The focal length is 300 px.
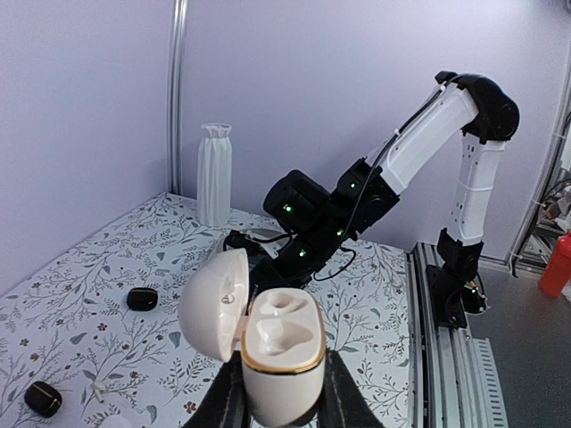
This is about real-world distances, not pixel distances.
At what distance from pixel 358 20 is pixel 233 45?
320 mm

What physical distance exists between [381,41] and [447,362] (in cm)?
66.4

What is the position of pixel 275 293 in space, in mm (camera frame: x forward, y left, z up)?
(91, 2, -26)

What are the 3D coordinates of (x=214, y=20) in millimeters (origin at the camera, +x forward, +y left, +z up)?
(686, 179, 499)

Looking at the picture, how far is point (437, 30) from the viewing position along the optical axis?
546mm

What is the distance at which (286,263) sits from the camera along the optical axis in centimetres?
42.7

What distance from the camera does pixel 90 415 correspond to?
26.6 cm

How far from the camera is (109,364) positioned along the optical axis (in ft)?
1.129

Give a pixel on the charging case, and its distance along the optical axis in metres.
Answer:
[278, 352], 0.073 metres

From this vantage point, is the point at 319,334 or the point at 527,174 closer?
the point at 319,334

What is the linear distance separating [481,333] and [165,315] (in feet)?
1.875

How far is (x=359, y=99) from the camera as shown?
66.8cm

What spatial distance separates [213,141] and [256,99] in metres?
0.187

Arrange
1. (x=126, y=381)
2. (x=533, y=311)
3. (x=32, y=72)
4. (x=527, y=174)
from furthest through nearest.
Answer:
(x=527, y=174) → (x=533, y=311) → (x=32, y=72) → (x=126, y=381)

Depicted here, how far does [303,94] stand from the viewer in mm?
703

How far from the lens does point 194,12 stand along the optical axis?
69.0 centimetres

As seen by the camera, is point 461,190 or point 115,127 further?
point 115,127

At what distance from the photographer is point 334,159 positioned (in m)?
0.745
